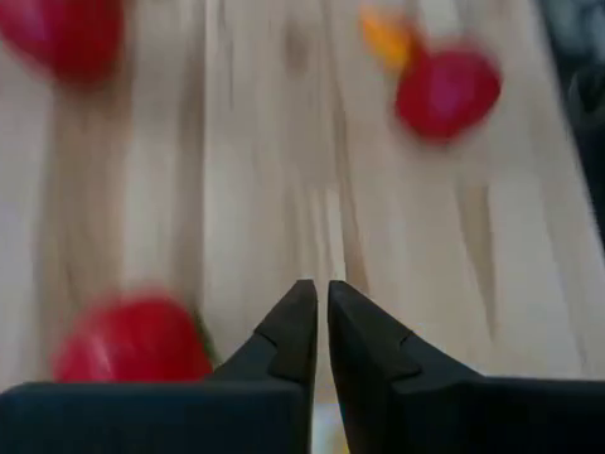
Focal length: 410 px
The estimated width of the red pepper @ (449,92) is 0.059 meters.
